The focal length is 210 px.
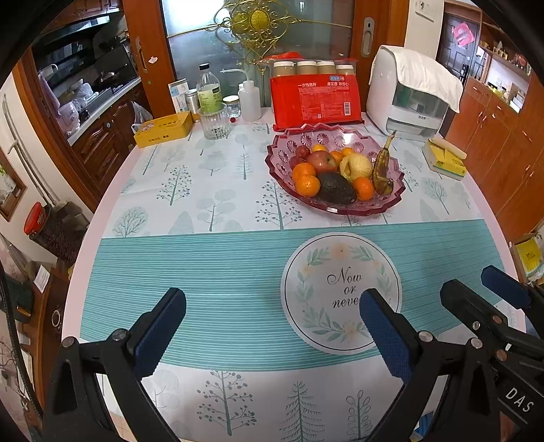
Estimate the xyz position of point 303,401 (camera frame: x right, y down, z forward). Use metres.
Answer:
(0.044, 0.242, 0.207)

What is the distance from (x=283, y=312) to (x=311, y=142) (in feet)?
1.215

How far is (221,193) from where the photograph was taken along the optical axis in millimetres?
426

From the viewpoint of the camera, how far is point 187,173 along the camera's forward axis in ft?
1.546

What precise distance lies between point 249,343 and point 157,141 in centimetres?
61.7

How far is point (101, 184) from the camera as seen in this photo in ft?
3.596

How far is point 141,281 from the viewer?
31.3 cm

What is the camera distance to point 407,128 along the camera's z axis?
536 millimetres

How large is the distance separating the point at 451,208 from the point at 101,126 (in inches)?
74.86

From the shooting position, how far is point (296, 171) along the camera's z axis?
0.383 m

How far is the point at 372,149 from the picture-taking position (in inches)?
16.90

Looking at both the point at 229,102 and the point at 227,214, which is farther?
the point at 229,102

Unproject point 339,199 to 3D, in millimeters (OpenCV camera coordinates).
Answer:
(120, -38, 363)

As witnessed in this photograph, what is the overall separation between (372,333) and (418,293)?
29.3 centimetres

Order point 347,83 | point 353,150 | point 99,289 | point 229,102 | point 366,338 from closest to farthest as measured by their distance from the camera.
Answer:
point 366,338 → point 99,289 → point 353,150 → point 347,83 → point 229,102

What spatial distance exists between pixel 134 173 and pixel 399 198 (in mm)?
634

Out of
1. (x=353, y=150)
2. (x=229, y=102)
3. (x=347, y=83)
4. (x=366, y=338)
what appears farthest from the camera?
(x=229, y=102)

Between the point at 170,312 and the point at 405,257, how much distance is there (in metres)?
0.383

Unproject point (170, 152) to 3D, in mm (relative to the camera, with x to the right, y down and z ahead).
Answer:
(-285, -196, 530)

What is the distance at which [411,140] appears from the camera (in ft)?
1.864

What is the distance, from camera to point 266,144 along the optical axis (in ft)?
1.726

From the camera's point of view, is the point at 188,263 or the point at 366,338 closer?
the point at 366,338

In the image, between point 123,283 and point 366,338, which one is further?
point 123,283
